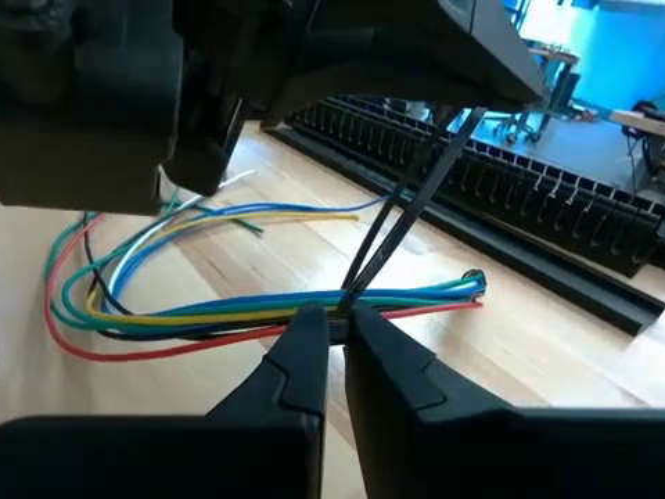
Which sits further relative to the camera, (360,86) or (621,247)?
(621,247)

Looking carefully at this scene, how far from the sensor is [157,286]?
20.7 cm

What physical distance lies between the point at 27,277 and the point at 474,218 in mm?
315

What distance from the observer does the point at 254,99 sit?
13.6cm

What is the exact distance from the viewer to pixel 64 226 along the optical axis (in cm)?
23.2

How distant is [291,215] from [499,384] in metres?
0.169

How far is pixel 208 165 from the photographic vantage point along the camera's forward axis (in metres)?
0.166

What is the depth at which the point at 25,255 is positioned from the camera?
204mm

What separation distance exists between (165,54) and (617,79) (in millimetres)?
3748

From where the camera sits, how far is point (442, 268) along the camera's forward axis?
28.7cm

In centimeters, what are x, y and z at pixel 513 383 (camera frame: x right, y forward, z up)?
(7.9, 20.3, -5.9)

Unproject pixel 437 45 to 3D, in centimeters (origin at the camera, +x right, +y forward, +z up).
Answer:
(2.8, 12.3, 5.5)

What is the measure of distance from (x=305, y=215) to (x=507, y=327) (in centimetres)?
14.7

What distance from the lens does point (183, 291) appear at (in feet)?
0.685

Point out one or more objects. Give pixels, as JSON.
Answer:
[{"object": "cables", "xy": [220, 318]}, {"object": "ziptie", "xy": [408, 221]}]

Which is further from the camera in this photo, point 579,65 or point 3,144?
point 579,65

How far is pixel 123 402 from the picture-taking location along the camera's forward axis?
147 millimetres

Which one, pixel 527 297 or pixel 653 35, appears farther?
pixel 653 35
